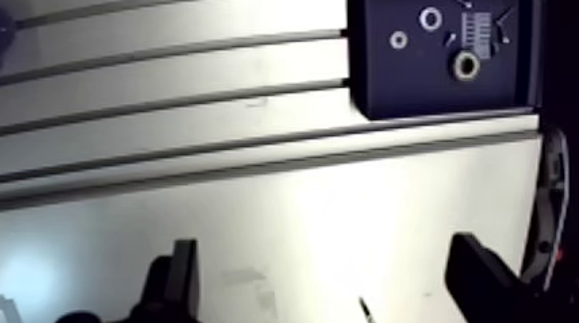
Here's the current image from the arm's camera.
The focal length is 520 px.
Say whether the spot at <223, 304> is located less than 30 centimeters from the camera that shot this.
no
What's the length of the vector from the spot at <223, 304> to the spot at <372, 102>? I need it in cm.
about 27 centimeters
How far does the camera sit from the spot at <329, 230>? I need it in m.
about 0.56 meters
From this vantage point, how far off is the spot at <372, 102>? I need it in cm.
about 51 centimeters
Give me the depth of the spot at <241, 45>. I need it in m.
about 0.48 meters
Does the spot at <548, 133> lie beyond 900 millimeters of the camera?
no
